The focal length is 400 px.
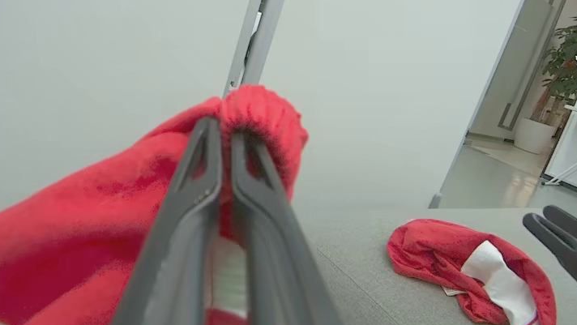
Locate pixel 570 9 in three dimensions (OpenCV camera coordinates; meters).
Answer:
(2.904, -1.597, 4.420)

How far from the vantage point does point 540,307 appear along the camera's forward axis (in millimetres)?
543

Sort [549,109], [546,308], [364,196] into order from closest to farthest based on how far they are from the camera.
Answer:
[546,308], [364,196], [549,109]

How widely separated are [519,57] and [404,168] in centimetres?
416.4

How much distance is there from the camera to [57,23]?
57.5 cm

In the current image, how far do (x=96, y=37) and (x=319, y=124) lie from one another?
59.7 centimetres

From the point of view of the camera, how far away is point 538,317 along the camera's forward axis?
53.9cm

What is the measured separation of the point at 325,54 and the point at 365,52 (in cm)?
13.4

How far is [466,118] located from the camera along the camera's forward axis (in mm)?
1456

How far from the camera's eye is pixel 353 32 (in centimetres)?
98.5

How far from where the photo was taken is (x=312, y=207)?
115.9cm

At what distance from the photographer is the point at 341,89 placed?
1041 mm

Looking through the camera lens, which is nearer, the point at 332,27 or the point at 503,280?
the point at 503,280

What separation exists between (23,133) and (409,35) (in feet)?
3.176

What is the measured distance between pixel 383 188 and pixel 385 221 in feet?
1.936

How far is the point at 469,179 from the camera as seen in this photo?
11.001 feet

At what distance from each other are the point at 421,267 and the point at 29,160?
651 mm

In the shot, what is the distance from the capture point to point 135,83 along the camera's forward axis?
27.68 inches

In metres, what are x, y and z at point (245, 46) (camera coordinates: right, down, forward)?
(-0.086, -0.245, 0.822)

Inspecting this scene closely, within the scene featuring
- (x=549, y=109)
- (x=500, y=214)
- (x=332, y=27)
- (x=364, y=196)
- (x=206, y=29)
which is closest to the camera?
(x=206, y=29)

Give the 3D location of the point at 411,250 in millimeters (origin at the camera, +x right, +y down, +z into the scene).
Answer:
(168, 120, 615)

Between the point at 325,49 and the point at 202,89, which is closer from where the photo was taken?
the point at 202,89

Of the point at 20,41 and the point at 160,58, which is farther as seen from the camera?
the point at 160,58
